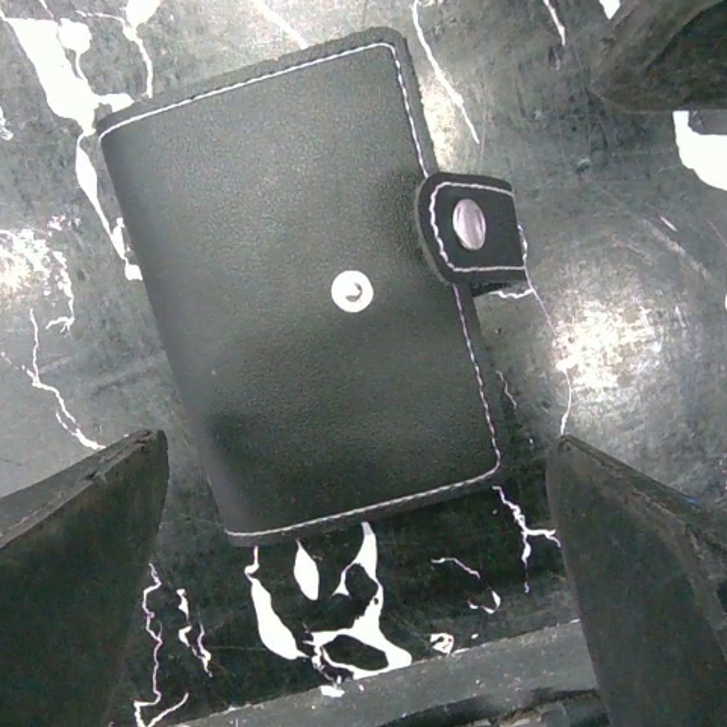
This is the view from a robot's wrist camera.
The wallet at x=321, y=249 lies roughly 4.5 cm from the fingertips.
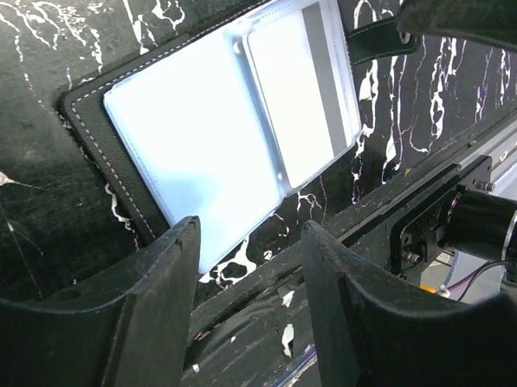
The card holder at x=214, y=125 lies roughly 4.9 cm from the fingertips.
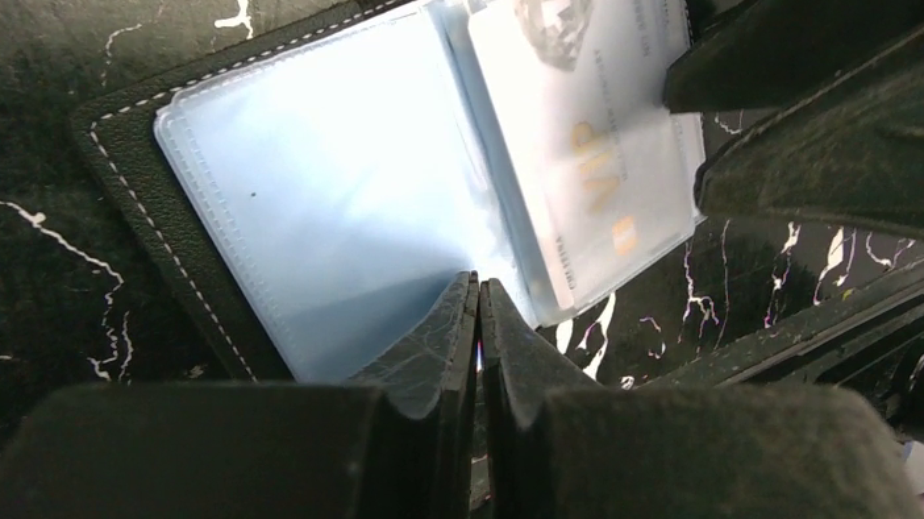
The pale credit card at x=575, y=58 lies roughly 6.4 cm from the fingertips.
